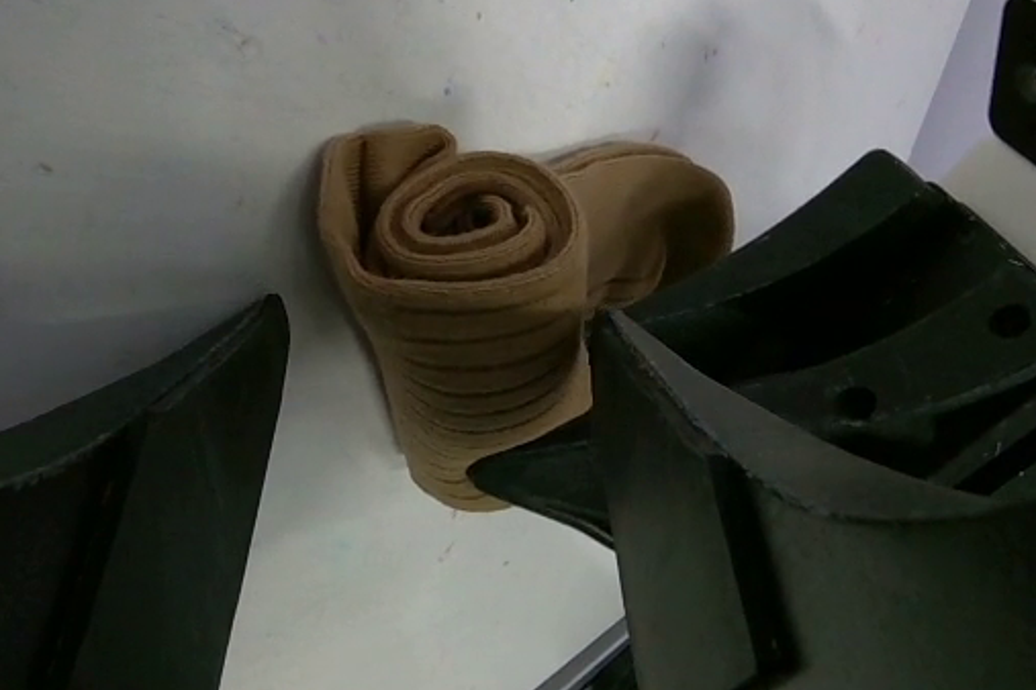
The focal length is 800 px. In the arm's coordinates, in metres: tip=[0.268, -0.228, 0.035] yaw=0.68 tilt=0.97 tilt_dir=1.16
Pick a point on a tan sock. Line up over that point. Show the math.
Tan sock: pixel (473, 262)
Going straight down, the gripper lands at: (435, 322)
Gap right in the image: about 0.004 m
Gap up in the image: about 0.013 m
Image right, in the arm's axes = (cos(yaw), sin(yaw)) = (cos(0.68), sin(0.68)) = (0.778, 0.629)
Image up, in the arm's axes = (-sin(yaw), cos(yaw)) = (-0.629, 0.778)
Move = gap right * image right + gap up * image up = 0.004 * (0.778, 0.629) + 0.013 * (-0.629, 0.778) = (-0.005, 0.013) m
Goal = tip + move = (0.268, -0.228) + (-0.005, 0.013) = (0.263, -0.215) m
Distance to move = sqrt((-0.005)^2 + 0.013^2) = 0.014 m
Lined up before moving (within 0.02 m)? 0.014 < 0.02, so yes
